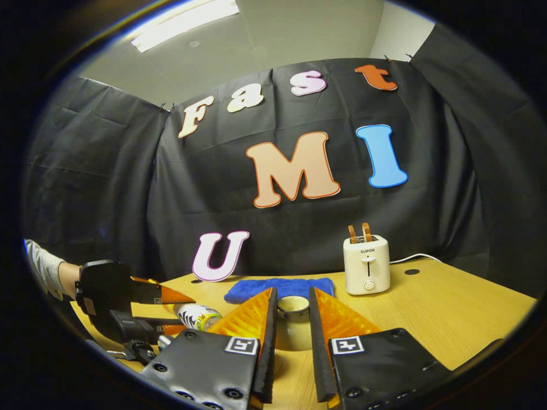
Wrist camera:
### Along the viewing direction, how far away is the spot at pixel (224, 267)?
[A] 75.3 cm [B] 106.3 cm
[A]

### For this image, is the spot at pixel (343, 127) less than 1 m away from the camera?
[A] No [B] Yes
[B]

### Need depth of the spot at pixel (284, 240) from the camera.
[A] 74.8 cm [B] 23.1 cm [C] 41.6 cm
[A]

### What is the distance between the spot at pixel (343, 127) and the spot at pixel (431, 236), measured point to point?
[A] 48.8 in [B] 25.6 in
[B]

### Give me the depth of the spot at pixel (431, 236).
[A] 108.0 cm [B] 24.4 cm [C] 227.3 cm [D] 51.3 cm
[D]

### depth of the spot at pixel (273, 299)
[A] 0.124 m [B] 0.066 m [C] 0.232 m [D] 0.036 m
[A]

